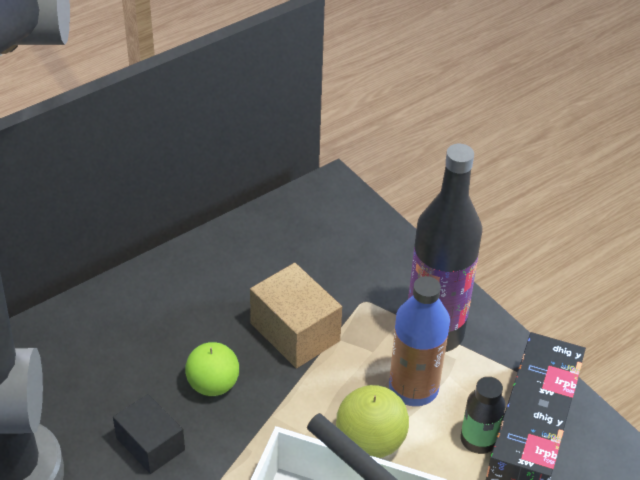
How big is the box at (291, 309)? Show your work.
Real span ~ 11.5 cm
Edge pixels: (263, 281), (328, 347)
Span in the image = sqrt((328 - 263)**2 + (347 - 281)**2) = 93 px
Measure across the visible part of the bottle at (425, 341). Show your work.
Real span ~ 5.9 cm
Edge pixels: (394, 337), (445, 344)
Span in the image = sqrt((445 - 394)**2 + (344 - 337)**2) = 51 px
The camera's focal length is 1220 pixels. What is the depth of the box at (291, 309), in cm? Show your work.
Distance from the camera = focal length * real span / span in the image = 1220 * 11.5 / 93 = 150.9 cm
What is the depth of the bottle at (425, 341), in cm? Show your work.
Distance from the camera = focal length * real span / span in the image = 1220 * 5.9 / 51 = 141.1 cm
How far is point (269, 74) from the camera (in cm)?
166.0
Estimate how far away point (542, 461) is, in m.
1.34
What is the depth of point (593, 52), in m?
3.29
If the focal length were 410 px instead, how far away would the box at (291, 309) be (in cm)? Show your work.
Distance from the camera = focal length * real span / span in the image = 410 * 11.5 / 93 = 50.7 cm
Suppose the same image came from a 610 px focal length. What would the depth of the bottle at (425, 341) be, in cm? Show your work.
Distance from the camera = focal length * real span / span in the image = 610 * 5.9 / 51 = 70.6 cm
